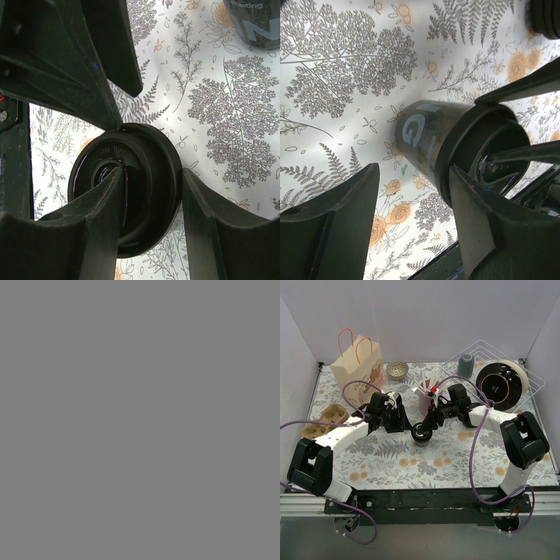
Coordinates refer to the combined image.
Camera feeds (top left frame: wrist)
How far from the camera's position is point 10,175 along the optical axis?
387 mm

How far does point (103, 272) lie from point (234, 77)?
217mm

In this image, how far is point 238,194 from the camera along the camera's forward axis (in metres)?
0.206

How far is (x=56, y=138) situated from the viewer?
351mm

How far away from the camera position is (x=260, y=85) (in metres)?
0.218

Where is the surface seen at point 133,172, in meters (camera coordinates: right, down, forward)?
(-0.004, 0.020, 0.143)

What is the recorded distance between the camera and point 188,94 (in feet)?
0.841

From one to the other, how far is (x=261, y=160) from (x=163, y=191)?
0.118 meters

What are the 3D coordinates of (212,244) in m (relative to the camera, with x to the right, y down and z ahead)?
(0.020, 0.028, 0.062)

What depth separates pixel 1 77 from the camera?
0.138 meters

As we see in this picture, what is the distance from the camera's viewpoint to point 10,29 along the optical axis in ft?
0.387

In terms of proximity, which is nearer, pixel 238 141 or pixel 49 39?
pixel 49 39

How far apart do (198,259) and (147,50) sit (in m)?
0.271

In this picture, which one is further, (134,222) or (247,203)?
(247,203)

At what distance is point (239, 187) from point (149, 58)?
18.9 centimetres

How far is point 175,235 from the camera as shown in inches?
8.94

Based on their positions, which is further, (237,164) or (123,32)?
(237,164)
